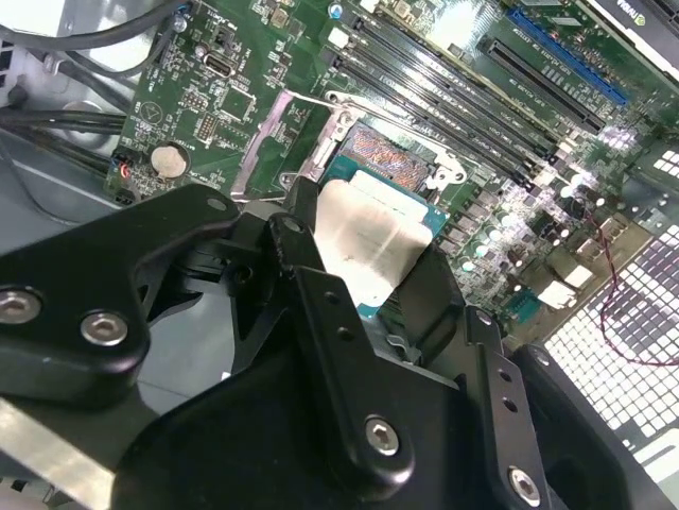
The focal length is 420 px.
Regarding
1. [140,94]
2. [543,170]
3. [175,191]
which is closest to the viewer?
[175,191]

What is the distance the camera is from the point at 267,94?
0.236m

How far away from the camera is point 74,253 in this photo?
71 millimetres

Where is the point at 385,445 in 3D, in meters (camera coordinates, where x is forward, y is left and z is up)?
(0.061, -0.007, -0.028)

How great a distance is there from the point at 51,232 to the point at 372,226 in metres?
0.174

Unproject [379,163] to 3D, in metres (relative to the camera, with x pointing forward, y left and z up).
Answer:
(0.258, -0.025, 0.055)

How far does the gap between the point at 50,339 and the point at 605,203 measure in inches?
12.54

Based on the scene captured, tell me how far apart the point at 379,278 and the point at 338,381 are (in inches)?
3.42

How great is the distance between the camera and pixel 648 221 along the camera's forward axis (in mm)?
263

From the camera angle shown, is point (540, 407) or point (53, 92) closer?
point (540, 407)

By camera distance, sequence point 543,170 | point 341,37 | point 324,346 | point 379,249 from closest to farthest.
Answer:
point 324,346 < point 379,249 < point 341,37 < point 543,170

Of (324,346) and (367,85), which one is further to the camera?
(367,85)

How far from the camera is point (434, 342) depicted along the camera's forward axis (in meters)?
0.124

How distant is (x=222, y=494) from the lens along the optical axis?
0.175 feet

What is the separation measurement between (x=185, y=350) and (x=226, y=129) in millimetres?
127

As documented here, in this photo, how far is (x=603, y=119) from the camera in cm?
25.5

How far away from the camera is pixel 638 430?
0.222 meters

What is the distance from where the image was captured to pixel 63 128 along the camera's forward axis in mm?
246

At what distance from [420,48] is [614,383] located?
0.222 metres

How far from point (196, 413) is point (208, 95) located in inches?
8.39

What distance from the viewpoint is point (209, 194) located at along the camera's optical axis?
10.7 centimetres

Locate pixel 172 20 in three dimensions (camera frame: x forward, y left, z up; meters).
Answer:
(0.214, 0.085, 0.119)

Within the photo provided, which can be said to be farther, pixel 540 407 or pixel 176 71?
pixel 176 71
